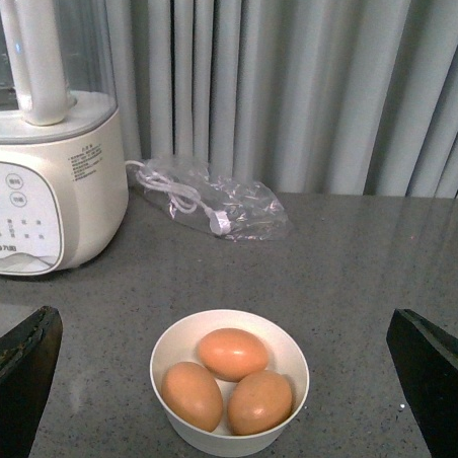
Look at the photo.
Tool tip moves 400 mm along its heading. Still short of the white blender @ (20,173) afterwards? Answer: No.
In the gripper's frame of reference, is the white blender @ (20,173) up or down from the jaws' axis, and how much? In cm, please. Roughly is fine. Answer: 7 down
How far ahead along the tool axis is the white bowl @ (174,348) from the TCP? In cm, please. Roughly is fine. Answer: 16
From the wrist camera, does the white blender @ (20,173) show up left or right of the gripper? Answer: left
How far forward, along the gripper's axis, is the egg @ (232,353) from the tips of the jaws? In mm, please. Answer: 153
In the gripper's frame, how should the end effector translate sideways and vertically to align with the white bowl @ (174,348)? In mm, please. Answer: 17 to the left; 181 down
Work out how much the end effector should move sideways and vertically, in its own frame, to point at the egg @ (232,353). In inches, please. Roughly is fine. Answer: 1 to the right; 7 down
